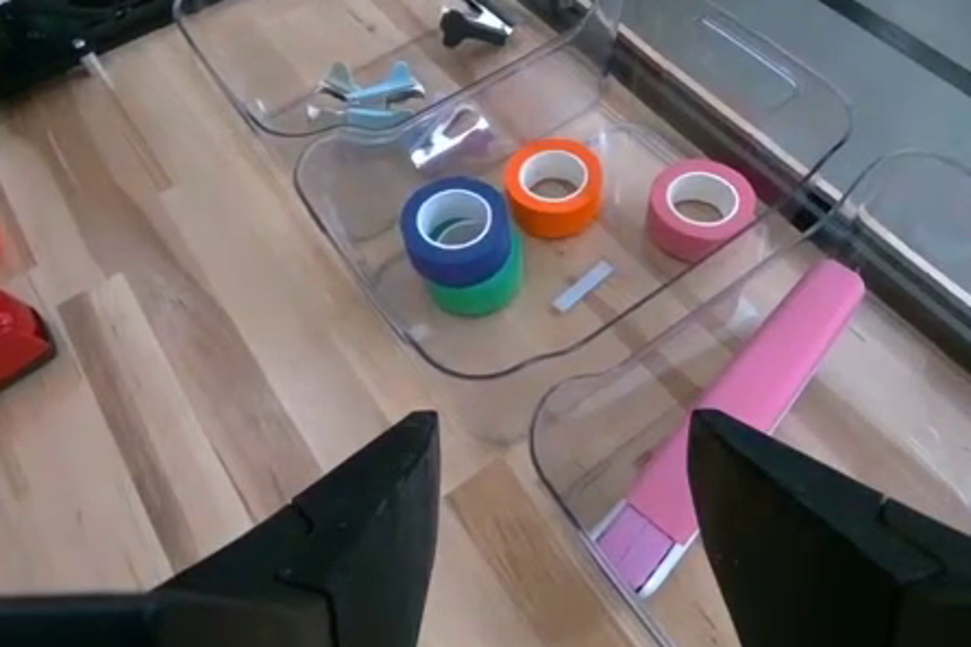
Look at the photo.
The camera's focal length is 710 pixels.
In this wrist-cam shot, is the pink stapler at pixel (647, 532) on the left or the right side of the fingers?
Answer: right
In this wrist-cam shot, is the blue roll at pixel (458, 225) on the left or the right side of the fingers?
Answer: left
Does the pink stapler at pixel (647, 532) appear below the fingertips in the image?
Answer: yes
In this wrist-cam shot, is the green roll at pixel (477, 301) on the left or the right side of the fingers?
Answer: left
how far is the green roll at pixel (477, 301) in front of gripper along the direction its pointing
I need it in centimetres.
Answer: 29.5
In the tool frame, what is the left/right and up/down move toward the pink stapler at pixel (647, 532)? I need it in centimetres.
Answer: 5.1 to the right, 13.8 down
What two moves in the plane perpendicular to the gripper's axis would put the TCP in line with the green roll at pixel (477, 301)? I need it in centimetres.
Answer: 2.6 to the left, 8.1 down
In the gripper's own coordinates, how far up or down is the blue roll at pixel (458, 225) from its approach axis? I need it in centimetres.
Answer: 3.9 down
